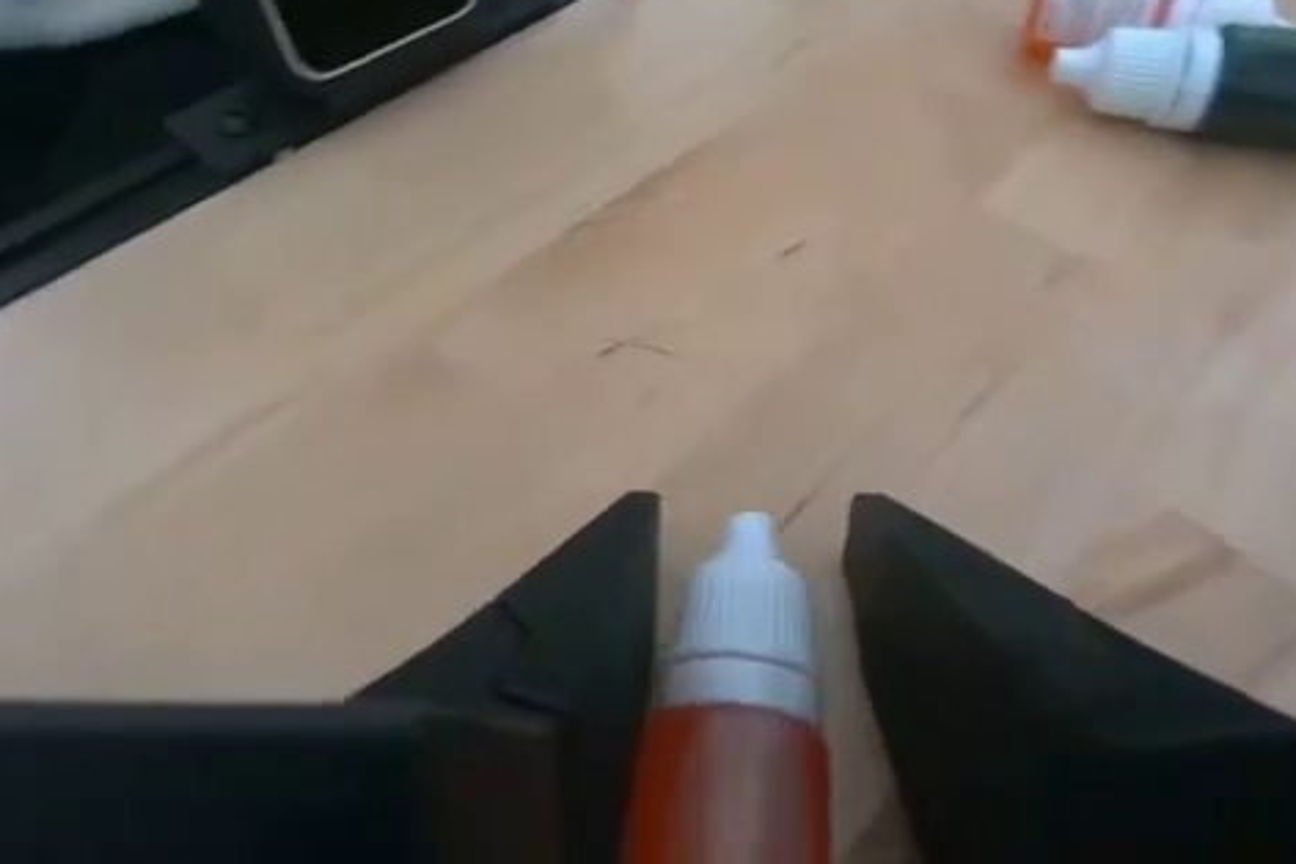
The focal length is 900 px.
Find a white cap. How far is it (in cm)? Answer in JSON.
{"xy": [741, 661], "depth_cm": 8.6}
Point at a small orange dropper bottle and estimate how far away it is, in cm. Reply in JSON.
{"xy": [730, 804], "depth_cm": 7.9}
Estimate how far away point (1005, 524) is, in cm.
10.6
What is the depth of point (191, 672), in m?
0.098
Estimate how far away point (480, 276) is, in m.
0.134
